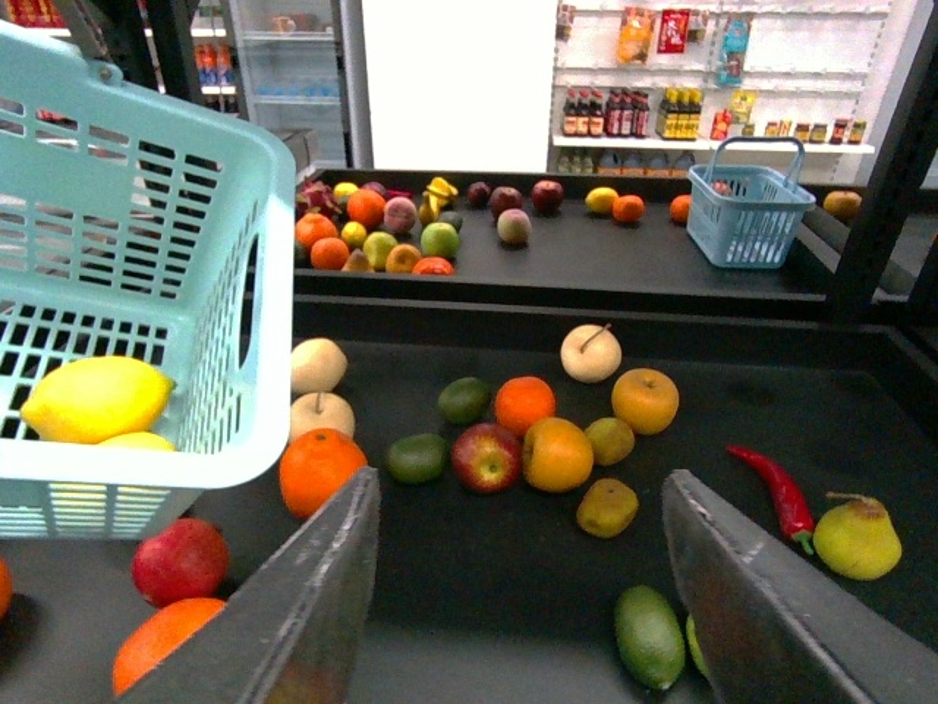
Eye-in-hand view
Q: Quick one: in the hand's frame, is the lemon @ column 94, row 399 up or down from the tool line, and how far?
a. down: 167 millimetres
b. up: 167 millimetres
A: a
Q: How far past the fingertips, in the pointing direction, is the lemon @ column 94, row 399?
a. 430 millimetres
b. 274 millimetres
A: b
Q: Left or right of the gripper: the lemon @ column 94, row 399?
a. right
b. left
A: b
